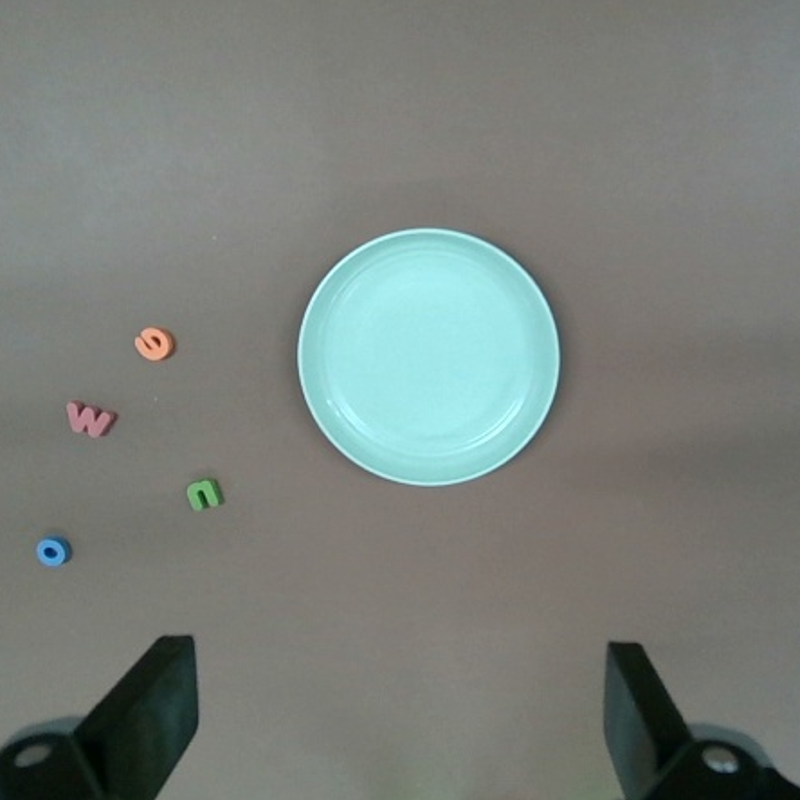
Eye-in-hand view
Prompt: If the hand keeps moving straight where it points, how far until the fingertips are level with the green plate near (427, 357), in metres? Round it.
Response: 0.39 m

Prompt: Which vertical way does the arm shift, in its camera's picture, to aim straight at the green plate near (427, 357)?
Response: Up

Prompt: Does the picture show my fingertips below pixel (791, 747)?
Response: No

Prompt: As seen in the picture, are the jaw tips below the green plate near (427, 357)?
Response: Yes

